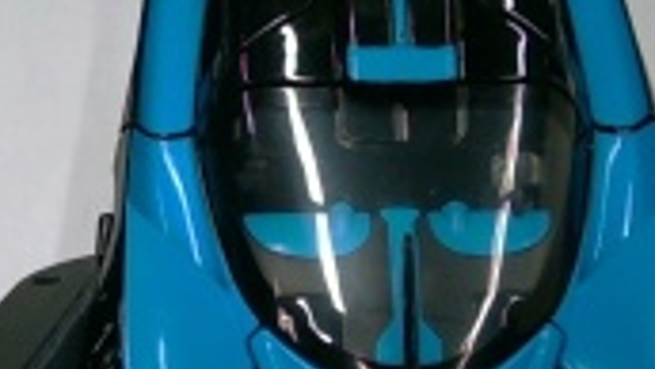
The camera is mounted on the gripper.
Prompt: Give me the range from the camera to the spot at pixel column 516, row 237. Measure in inches.
Response: 3.0 in

Prompt: Give me the range from the camera to the spot at pixel column 264, row 146. Measure in inches.
Response: 3.1 in

Prompt: Give me the range from the camera to the spot at pixel column 466, row 344. Measure in inches.
Response: 2.9 in

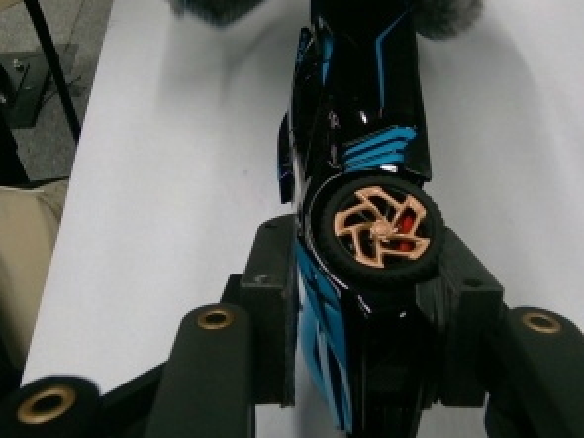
Prompt: Give me the range from the camera to the spot at pixel column 44, row 365. Measure in inches.
Response: 5.0 in

Prompt: Give me the range from the camera to the spot at pixel column 390, row 393. Measure in inches.
Response: 2.9 in

Prompt: Give me the range from the camera to the spot at pixel column 4, row 125. Measure in inches.
Response: 16.6 in

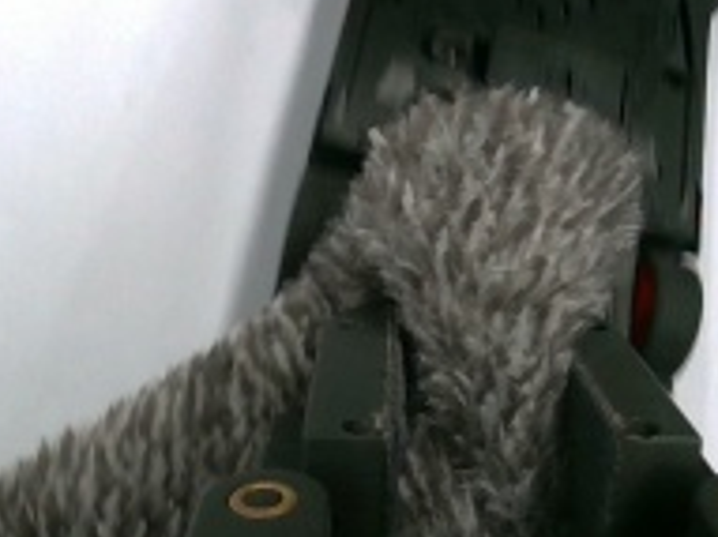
Prompt: Give me the range from the camera to the spot at pixel column 321, row 20. Measure in inches.
Response: 7.2 in

Prompt: Give me the range from the camera to the spot at pixel column 246, row 486. Measure in inches.
Response: 2.8 in

Prompt: Give me the range from the camera to the spot at pixel column 411, row 88. Measure in inches.
Response: 5.8 in

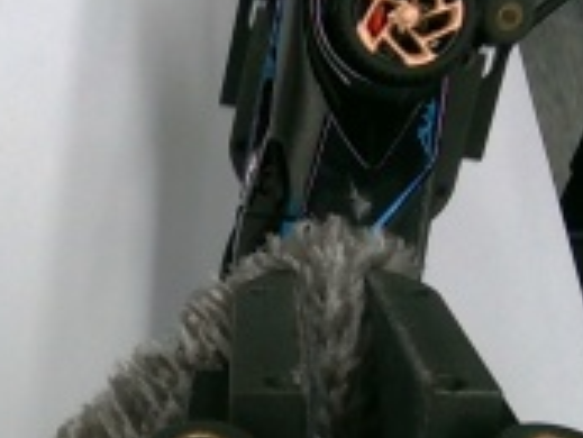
Prompt: Give me the range from the camera to the spot at pixel column 443, row 432. Measure in inches.
Response: 2.9 in

Prompt: Give me the range from the camera to the spot at pixel column 58, row 112. Measure in inches.
Response: 9.0 in

Prompt: Give me the range from the camera to the spot at pixel column 55, row 301. Measure in inches.
Response: 7.7 in

